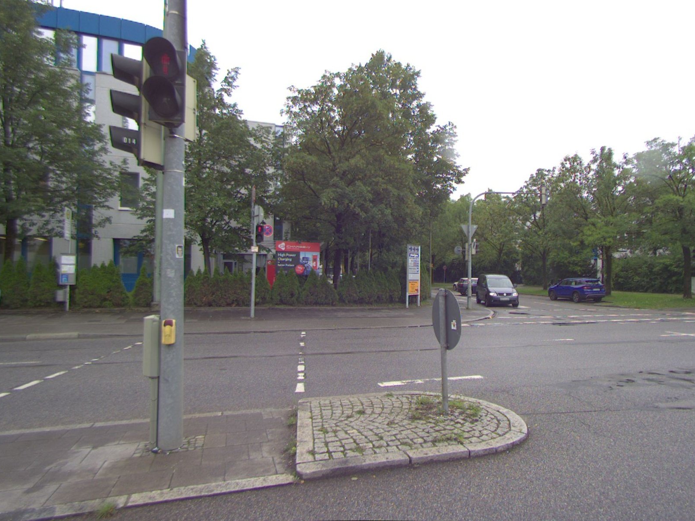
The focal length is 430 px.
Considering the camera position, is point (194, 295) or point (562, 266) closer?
point (194, 295)

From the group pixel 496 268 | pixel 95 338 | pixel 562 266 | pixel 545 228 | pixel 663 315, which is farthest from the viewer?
pixel 496 268

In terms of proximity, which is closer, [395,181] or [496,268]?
[395,181]

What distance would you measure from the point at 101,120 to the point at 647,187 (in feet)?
114

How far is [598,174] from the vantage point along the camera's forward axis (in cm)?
3290

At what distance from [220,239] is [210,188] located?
2135mm

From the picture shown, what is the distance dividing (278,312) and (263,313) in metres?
0.67

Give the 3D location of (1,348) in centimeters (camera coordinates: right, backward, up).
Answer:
(-710, -917, -174)

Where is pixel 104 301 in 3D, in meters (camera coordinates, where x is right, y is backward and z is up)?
(-8.92, -16.23, -1.48)

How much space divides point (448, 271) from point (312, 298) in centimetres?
5877

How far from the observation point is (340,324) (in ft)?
44.3

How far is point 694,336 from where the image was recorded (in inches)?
421

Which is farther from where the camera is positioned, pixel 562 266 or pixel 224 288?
pixel 562 266

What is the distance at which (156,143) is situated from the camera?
3647 millimetres

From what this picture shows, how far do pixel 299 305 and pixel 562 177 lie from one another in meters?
22.6

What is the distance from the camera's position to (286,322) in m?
13.5

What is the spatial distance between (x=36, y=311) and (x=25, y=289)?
1205 millimetres

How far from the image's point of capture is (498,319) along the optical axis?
14968 mm

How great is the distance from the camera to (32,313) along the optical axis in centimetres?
1432

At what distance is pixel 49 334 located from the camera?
443 inches

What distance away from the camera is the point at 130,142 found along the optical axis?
3.55 metres

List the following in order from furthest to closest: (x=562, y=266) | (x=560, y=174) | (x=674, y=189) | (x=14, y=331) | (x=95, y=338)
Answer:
(x=562, y=266) > (x=560, y=174) > (x=674, y=189) > (x=14, y=331) > (x=95, y=338)

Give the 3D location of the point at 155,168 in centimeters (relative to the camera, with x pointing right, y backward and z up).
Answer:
(-160, -366, 73)
